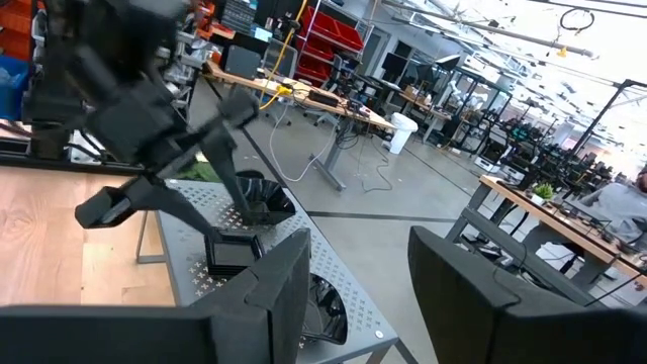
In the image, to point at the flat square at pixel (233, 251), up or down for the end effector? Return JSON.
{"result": "down"}
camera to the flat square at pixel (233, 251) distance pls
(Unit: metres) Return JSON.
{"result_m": 0.372}
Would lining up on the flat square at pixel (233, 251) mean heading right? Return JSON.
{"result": false}
